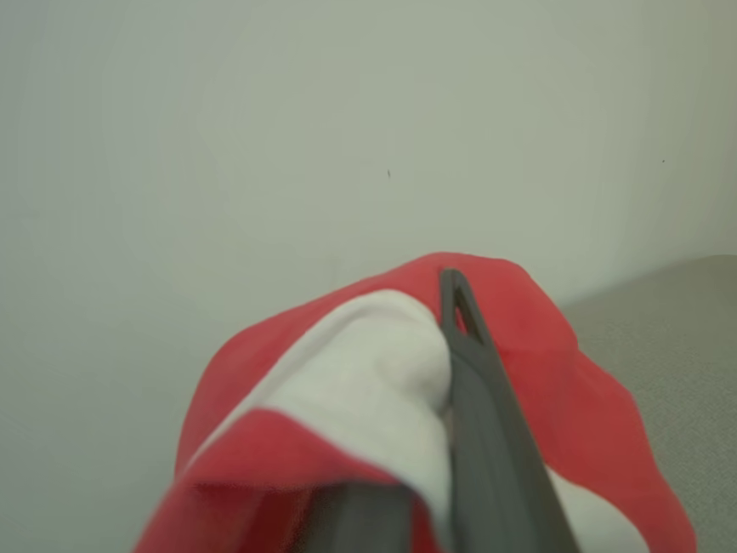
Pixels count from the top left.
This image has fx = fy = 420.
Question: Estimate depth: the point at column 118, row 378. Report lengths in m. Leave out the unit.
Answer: 0.499

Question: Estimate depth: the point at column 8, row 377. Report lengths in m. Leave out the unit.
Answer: 0.457

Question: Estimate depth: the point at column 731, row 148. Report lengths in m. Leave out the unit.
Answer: 0.612

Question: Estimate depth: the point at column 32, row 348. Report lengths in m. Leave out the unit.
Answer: 0.451

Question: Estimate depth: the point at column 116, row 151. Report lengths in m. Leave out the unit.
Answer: 0.383

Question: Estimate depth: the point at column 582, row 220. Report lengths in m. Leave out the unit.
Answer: 0.592

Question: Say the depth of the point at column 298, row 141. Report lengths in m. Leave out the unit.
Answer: 0.424

